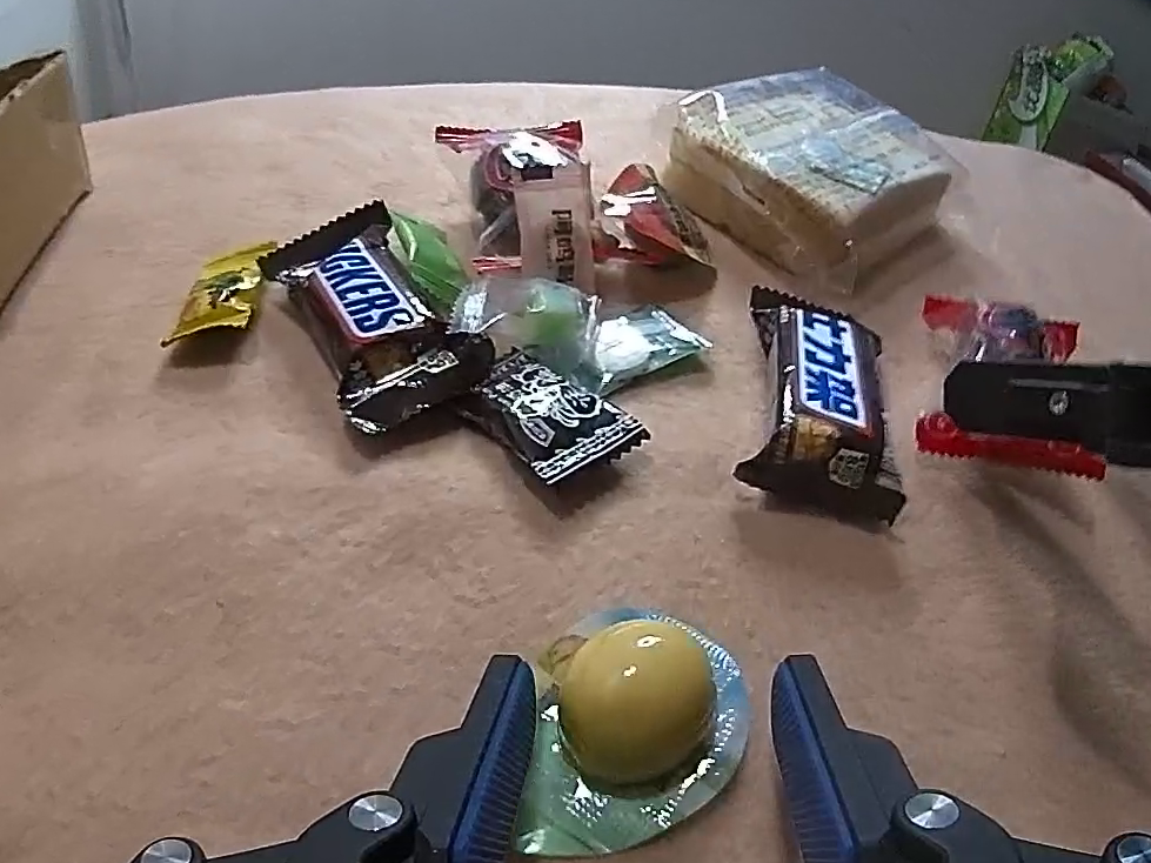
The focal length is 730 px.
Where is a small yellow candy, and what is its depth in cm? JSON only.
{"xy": [638, 686], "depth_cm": 11.1}
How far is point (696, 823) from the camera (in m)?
0.12
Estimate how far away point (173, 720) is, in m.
0.11
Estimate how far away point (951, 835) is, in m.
0.07
